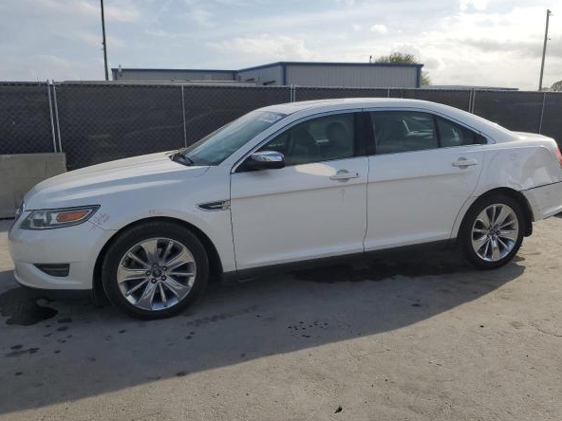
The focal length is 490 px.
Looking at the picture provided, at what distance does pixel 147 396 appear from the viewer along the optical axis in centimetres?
290

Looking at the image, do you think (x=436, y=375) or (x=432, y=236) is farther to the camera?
(x=432, y=236)

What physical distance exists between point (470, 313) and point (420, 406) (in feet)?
4.70

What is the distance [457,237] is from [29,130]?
24.3 feet

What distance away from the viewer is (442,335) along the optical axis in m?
3.58

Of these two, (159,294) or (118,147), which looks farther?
(118,147)

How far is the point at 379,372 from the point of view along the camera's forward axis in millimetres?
3111

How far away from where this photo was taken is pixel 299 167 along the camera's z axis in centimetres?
408

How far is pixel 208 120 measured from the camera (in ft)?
31.3

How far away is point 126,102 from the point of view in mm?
9031

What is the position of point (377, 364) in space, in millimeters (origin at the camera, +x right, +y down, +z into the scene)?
(632, 1011, 3200)

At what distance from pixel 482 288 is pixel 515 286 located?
0.32 meters

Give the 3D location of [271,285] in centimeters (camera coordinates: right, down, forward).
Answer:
(-9, 71, 462)

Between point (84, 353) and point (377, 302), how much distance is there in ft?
7.67

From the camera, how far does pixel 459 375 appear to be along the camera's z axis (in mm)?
3050

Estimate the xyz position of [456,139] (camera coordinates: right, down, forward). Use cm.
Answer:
(167, -67, 462)

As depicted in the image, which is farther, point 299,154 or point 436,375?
point 299,154

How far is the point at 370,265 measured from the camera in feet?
16.7

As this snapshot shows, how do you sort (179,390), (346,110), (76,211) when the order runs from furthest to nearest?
(346,110) → (76,211) → (179,390)

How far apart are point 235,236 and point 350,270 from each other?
5.02ft

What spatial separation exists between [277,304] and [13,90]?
6756 mm

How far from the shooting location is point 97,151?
29.4 feet

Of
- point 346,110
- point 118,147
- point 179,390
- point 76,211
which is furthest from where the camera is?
point 118,147
